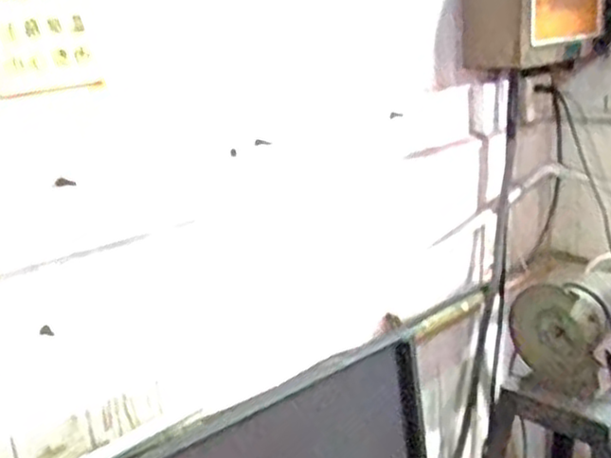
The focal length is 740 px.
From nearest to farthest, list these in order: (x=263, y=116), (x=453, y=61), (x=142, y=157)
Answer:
(x=142, y=157) < (x=263, y=116) < (x=453, y=61)

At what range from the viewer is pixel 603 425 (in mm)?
1241

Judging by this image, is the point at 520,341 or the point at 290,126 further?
the point at 520,341

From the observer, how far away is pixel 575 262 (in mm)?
1610

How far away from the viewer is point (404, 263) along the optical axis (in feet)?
4.442

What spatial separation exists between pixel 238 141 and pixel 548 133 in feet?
2.515

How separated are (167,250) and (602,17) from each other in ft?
3.006

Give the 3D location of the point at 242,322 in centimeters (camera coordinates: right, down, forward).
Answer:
(-9.6, 14.3, 113.9)

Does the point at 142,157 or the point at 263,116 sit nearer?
the point at 142,157

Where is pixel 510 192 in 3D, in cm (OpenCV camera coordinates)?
(39.3, -7.0, 143.4)

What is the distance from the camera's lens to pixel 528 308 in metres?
1.265

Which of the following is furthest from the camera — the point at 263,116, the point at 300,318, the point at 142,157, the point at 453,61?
the point at 453,61

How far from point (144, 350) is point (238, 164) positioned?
0.294 m

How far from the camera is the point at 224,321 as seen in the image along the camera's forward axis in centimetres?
111.4

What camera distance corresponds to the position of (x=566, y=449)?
1636mm

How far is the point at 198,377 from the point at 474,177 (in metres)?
0.662

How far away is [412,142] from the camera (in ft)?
4.381

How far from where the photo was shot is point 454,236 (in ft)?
4.694

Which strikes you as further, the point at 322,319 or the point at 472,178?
the point at 472,178

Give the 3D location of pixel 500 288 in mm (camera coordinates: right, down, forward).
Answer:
(396, 120, 1514)

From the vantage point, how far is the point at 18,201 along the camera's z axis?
0.869m

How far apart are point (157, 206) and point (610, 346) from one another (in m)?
0.805

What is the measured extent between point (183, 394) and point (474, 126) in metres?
0.744
